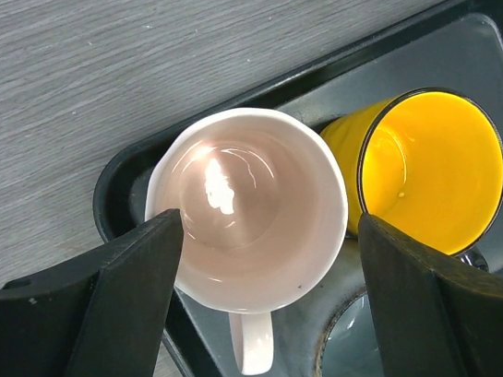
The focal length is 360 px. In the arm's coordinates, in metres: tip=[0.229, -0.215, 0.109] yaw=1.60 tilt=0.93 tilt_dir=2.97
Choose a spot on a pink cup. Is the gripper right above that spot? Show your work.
Pink cup: at (251, 207)
Going straight down, the gripper lands at: (242, 208)
Error right in the image: about 0.005 m
Error up in the image: about 0.001 m
Image right, in the arm's axes = (cos(yaw), sin(yaw)) = (cos(1.60), sin(1.60)) = (-0.029, 1.000)
Image up, in the arm's axes = (-sin(yaw), cos(yaw)) = (-1.000, -0.029)
Move = error right * image right + error up * image up = 0.005 * (-0.029, 1.000) + 0.001 * (-1.000, -0.029) = (-0.001, 0.005) m
Target = tip + move = (0.229, -0.215) + (-0.001, 0.005) = (0.228, -0.210) m
Length of the move = sqrt((-0.001)^2 + 0.005^2) = 0.005 m
Lined up (within 0.02 m)? 0.005 < 0.02, so yes
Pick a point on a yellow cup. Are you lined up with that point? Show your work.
Yellow cup: at (431, 170)
Going straight down, the gripper lands at: (242, 208)
Error right in the image: about 0.126 m
Error up in the image: about 0.024 m
Image right, in the arm's axes = (cos(yaw), sin(yaw)) = (cos(1.60), sin(1.60)) = (-0.029, 1.000)
Image up, in the arm's axes = (-sin(yaw), cos(yaw)) = (-1.000, -0.029)
Move = error right * image right + error up * image up = 0.126 * (-0.029, 1.000) + 0.024 * (-1.000, -0.029) = (-0.028, 0.125) m
Target = tip + move = (0.229, -0.215) + (-0.028, 0.125) = (0.201, -0.090) m
Length of the move = sqrt((-0.028)^2 + 0.125^2) = 0.128 m
Lined up (within 0.02 m)? 0.128 >= 0.02, so no
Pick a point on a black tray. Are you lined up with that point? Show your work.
Black tray: at (496, 37)
Going straight down, the gripper lands at: (242, 208)
Error right in the image: about 0.210 m
Error up in the image: about 0.136 m
Image right, in the arm's axes = (cos(yaw), sin(yaw)) = (cos(1.60), sin(1.60)) = (-0.029, 1.000)
Image up, in the arm's axes = (-sin(yaw), cos(yaw)) = (-1.000, -0.029)
Move = error right * image right + error up * image up = 0.210 * (-0.029, 1.000) + 0.136 * (-1.000, -0.029) = (-0.142, 0.206) m
Target = tip + move = (0.229, -0.215) + (-0.142, 0.206) = (0.087, -0.009) m
Length of the move = sqrt((-0.142)^2 + 0.206^2) = 0.250 m
Lined up (within 0.02 m)? 0.250 >= 0.02, so no
